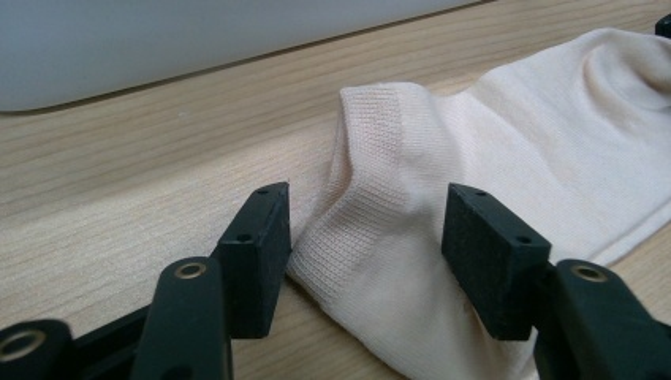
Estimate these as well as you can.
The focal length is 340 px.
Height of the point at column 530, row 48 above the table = 0.0cm
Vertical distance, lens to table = 10.6cm
